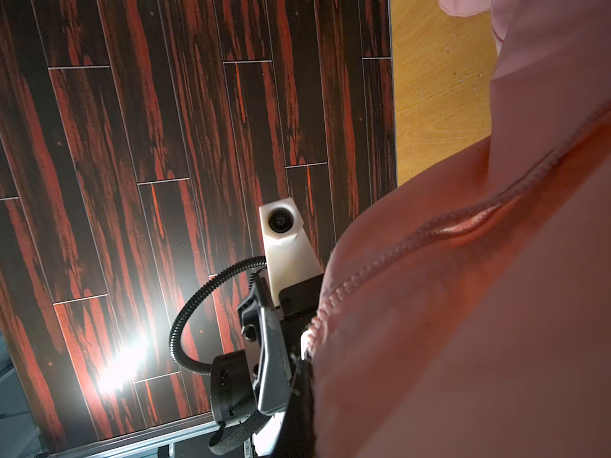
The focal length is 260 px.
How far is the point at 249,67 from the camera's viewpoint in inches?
23.09

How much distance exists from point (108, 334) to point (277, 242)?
656 mm

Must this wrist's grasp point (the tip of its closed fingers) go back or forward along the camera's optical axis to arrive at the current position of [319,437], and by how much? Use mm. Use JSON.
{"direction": "back", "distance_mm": 35}

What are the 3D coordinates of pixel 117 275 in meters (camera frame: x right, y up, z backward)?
(-0.441, -0.102, -0.611)

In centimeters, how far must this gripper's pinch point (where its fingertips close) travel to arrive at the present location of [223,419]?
16.2

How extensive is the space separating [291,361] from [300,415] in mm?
114

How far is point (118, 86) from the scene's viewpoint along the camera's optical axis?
0.547 m

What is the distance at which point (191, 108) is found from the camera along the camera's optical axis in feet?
1.898

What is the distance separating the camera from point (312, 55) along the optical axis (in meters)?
0.608

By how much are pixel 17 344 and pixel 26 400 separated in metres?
0.138

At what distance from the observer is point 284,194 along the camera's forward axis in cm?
65.2

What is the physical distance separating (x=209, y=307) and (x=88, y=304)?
0.268 metres

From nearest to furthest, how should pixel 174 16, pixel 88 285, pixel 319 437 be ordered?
pixel 319 437
pixel 174 16
pixel 88 285

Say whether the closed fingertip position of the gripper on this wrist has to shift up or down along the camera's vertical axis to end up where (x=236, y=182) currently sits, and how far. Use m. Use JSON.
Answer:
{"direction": "up", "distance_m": 0.155}

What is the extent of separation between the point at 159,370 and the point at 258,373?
64.3 centimetres

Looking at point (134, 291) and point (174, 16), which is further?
point (134, 291)

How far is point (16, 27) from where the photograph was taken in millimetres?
500

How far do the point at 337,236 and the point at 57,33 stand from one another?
717mm

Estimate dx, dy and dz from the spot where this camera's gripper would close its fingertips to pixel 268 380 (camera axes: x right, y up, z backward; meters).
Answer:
(-0.026, -0.046, -0.079)

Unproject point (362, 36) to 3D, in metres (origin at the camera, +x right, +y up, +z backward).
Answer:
(0.141, 0.445, -0.623)

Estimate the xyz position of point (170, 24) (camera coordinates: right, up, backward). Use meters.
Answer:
(-0.287, 0.408, -0.545)

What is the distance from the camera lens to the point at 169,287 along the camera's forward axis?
2.094 feet

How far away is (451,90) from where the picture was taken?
0.419 meters

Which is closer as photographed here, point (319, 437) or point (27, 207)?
point (319, 437)

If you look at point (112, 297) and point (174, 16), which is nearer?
point (174, 16)

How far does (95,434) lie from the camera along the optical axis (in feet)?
2.195

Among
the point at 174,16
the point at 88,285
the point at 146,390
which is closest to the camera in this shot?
the point at 174,16
